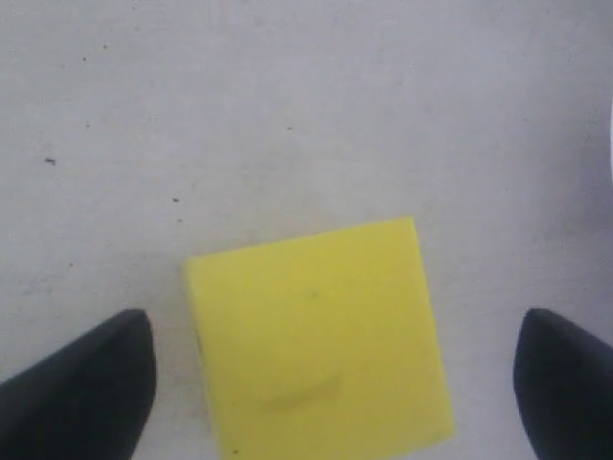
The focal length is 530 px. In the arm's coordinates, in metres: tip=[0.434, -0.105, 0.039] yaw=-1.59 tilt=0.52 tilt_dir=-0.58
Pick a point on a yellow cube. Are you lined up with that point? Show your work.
Yellow cube: at (324, 370)
Going straight down, the gripper lands at: (325, 360)
Offset right in the image ~ 0.000 m
Offset up in the image ~ -0.002 m
Image right, in the arm's axes = (cos(yaw), sin(yaw)) = (cos(-1.59), sin(-1.59)) = (-0.019, -1.000)
Image up, in the arm's axes = (-sin(yaw), cos(yaw)) = (1.000, -0.019)
Move = offset right * image right + offset up * image up = 0.000 * (-0.019, -1.000) + (-0.002) * (1.000, -0.019) = (-0.002, 0.000) m
New position = tip + move = (0.434, -0.105) + (-0.002, 0.000) = (0.432, -0.105) m
Distance to move = sqrt((-0.002)**2 + 0.000**2) = 0.002 m
Lined up (within 0.02 m)? 0.002 < 0.02, so yes
